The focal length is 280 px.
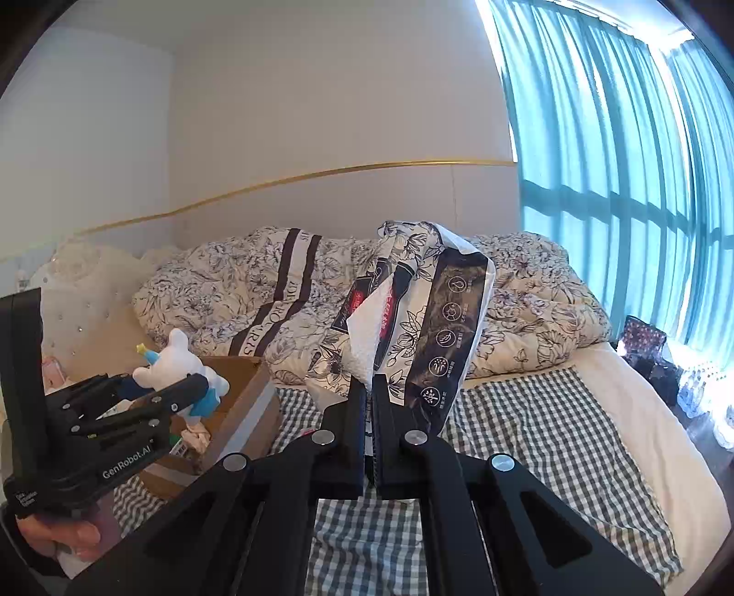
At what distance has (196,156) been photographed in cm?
136.1

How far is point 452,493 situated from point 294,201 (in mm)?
1486

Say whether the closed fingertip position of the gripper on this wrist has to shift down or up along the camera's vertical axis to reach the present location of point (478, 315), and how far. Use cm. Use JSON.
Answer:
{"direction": "up", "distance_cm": 3.2}

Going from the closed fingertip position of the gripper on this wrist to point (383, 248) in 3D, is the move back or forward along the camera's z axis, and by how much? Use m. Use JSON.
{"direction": "forward", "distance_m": 0.021}

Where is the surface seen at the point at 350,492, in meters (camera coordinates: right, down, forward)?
(-0.005, 0.053, 0.069)

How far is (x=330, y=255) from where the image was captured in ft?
3.566

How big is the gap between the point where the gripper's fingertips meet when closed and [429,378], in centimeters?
3.1

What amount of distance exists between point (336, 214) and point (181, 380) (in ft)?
4.238

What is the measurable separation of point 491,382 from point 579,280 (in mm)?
458

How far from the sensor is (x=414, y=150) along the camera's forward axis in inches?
46.51

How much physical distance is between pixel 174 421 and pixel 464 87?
5.497 ft

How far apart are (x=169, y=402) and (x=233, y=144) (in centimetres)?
167.0

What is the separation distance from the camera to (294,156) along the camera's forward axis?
1.284 m

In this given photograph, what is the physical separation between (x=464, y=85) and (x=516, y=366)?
51.50 inches

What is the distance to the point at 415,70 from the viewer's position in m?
1.019

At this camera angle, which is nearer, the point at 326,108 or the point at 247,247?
the point at 247,247

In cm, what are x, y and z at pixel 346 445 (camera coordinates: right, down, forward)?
(-0.6, 4.4, 8.3)

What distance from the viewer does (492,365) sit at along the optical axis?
0.580 meters

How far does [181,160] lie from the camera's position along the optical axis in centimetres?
138.2

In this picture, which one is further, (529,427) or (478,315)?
(529,427)

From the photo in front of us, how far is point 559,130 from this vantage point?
1023 millimetres

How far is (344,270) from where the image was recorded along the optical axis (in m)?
1.075

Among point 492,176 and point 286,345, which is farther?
point 492,176

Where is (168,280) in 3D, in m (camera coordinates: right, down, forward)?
(-0.757, -0.104, 0.887)

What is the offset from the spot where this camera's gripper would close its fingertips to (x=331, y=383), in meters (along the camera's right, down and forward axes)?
(-0.020, 0.004, 0.021)

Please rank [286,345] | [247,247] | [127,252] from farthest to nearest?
1. [127,252]
2. [247,247]
3. [286,345]

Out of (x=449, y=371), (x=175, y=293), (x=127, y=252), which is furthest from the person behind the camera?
(x=127, y=252)
